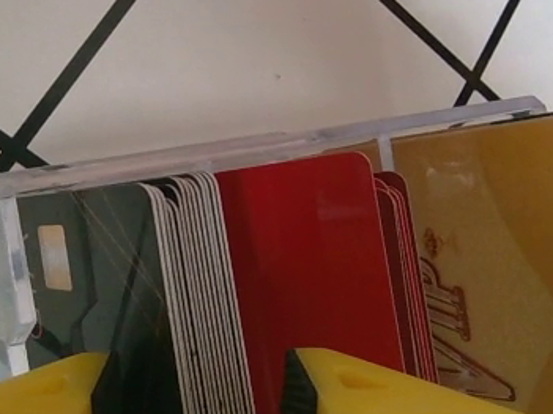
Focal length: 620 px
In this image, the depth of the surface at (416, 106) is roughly 19.2 centimetres.
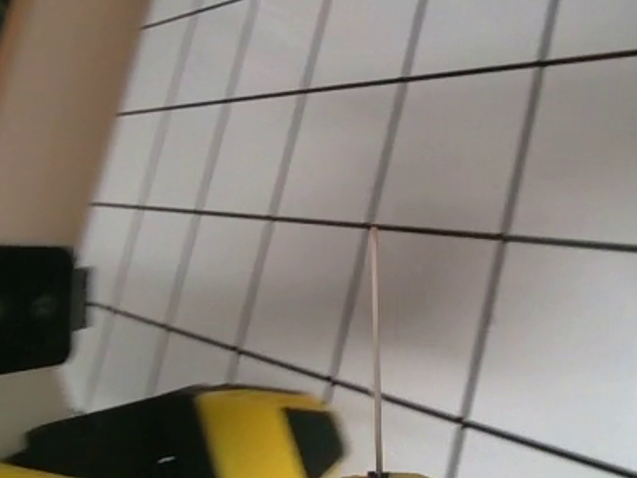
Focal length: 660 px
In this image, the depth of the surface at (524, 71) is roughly 36.7 centimetres.
